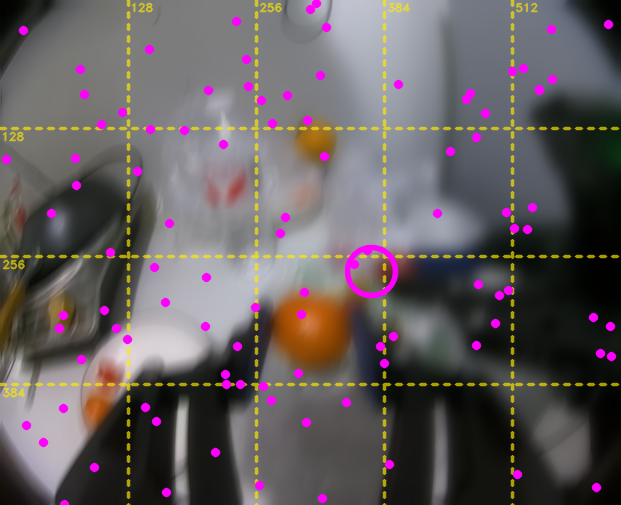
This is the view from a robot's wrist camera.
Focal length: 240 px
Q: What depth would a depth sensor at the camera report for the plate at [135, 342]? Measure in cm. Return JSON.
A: {"estimate_cm": 20.2}
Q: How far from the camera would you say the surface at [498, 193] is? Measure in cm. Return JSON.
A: {"estimate_cm": 42.7}
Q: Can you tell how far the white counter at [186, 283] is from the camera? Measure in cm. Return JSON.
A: {"estimate_cm": 31.0}
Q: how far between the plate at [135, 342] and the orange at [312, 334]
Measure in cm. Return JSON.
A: {"estimate_cm": 22.8}
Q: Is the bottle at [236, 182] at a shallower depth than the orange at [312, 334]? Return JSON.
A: {"estimate": false}
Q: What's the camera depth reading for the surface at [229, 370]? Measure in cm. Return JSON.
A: {"estimate_cm": 7.2}
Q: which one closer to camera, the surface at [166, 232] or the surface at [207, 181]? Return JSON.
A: {"estimate": "surface at [207, 181]"}
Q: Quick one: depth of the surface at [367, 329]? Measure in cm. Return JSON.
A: {"estimate_cm": 9.6}
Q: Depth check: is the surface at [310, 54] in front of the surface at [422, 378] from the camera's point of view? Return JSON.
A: {"estimate": false}
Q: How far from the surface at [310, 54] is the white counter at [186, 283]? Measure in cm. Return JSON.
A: {"estimate_cm": 59.5}
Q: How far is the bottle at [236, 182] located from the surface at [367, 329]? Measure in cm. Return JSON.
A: {"estimate_cm": 20.4}
